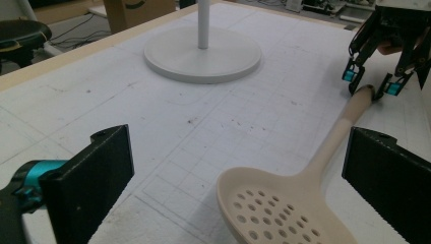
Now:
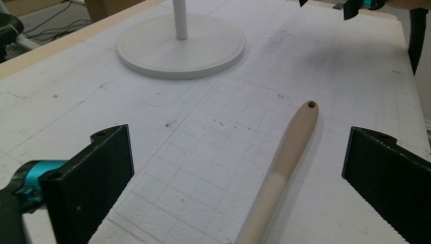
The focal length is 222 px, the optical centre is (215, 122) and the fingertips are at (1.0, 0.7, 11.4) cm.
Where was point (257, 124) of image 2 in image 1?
[272, 126]
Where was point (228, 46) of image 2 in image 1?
[245, 56]
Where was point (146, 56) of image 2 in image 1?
[171, 61]
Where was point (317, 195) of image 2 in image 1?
[326, 190]
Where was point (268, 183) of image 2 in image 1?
[280, 177]
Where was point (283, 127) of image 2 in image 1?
[295, 130]
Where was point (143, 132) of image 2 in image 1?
[167, 126]
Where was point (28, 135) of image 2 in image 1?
[66, 122]
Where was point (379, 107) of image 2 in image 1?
[387, 118]
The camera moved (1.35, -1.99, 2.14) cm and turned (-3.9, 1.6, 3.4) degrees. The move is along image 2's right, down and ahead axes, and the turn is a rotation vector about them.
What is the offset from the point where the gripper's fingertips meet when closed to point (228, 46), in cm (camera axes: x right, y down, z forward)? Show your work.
Match in image 1: (245, 56)
Lens distortion: small
With the camera's turn undone = (245, 56) rotated by (3.9, -1.6, -3.4) degrees = (235, 38)
Disparity in y = 38 - 46 = -8 px, too small to triangulate
Estimated depth ≈ 35.0 cm
Right of the camera = (x - centre x) * depth / focal length = (228 - 215) * 35.0 / 222 = 2.0 cm
Down from the camera = (y - centre y) * depth / focal length = (46 - 122) * 35.0 / 222 = -12.0 cm
Offset = (right, down, depth) - fingertips = (2.0, -12.0, 35.0) - (1.0, 0.7, 11.4) = (1.0, -12.7, 23.6) cm
Between the fingers? no
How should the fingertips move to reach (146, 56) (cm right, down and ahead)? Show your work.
Match in image 1: (171, 61)
Lens distortion: small
With the camera's turn undone = (171, 61) rotated by (3.9, -1.6, -3.4) degrees = (159, 47)
Disparity in x = 159 - 146 = 13 px
Pixels from centre = 159 - 215 = -56 px
Depth = (focal length * move right - pixels from centre * move ahead) / disparity = (222 * 1.35 - (-56) * 2.14) / 13 = (299.7 - (-119.84)) / 13 = 419.54 / 13 = 32.3 cm
Right of the camera = (x - centre x) * depth / focal length = (146 - 215) * 32.3 / 222 = -10.0 cm
Down from the camera = (y - centre y) * depth / focal length = (56 - 122) * 32.3 / 222 = -9.6 cm
Offset = (right, down, depth) - fingertips = (-10.0, -9.6, 32.3) - (1.0, 0.7, 11.4) = (-11.0, -10.3, 20.9) cm
Between the fingers? no
